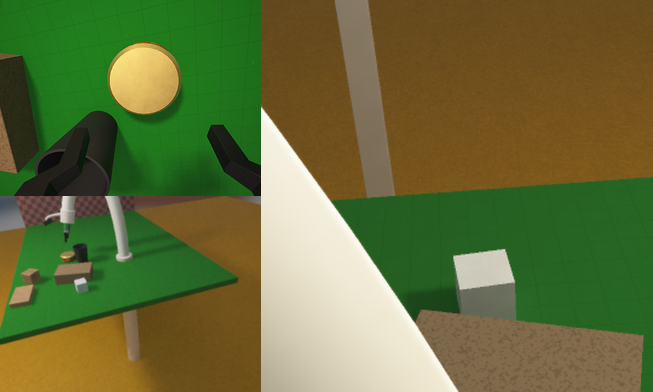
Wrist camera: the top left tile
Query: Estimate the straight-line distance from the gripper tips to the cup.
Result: 0.070 metres
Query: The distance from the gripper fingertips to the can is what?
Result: 0.080 metres
